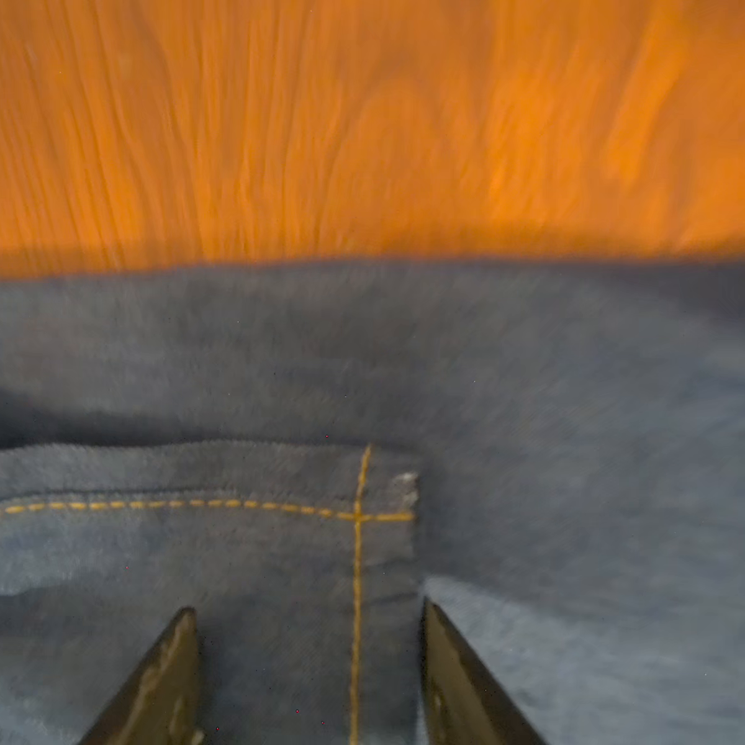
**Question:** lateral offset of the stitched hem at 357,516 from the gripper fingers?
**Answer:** That's 1 cm to the right.

